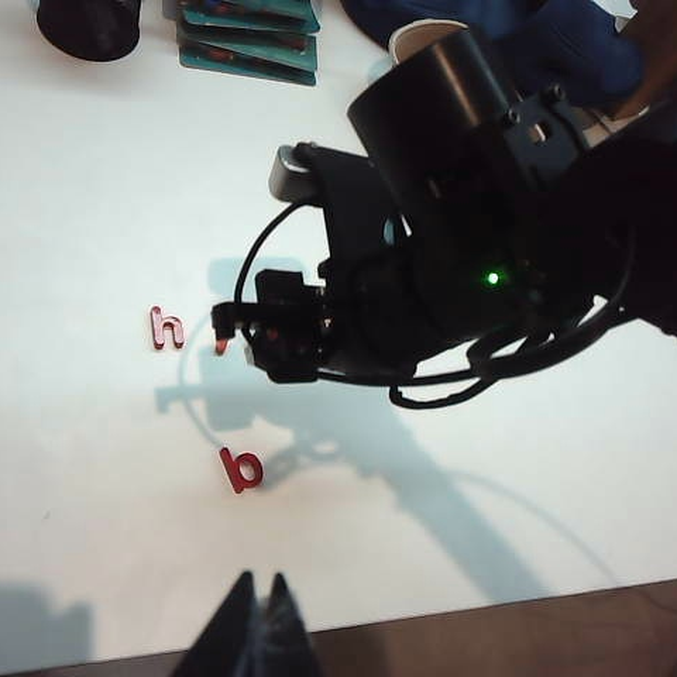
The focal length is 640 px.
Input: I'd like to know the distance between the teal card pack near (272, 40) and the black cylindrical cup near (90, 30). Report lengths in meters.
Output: 0.166 meters
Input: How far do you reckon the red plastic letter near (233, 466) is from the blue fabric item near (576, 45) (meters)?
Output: 0.533 meters
